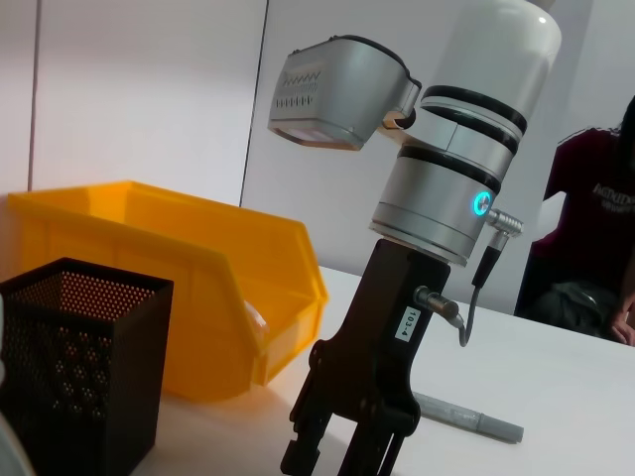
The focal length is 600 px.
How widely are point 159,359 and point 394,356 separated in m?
0.140

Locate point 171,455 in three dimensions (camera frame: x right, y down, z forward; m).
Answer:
(-0.086, 0.133, 0.376)

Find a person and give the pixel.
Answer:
(591, 238)

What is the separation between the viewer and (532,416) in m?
0.510

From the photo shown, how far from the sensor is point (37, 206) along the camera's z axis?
1.437 feet

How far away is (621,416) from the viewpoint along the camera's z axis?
53.9cm

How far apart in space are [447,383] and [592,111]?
1.935 m

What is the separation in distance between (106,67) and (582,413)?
0.513m

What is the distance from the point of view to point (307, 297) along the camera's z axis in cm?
51.9

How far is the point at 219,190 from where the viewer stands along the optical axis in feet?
2.613

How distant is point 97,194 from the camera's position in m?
0.528

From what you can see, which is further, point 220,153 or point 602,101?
point 602,101

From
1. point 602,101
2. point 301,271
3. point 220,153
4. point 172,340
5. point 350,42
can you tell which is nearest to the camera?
point 350,42

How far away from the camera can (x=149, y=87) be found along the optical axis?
1.954 ft

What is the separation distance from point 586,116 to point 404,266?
2136mm

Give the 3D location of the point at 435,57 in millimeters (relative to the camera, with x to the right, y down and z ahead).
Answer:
(155, -229, 757)

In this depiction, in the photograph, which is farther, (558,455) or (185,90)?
(185,90)

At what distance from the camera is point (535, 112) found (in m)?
0.736
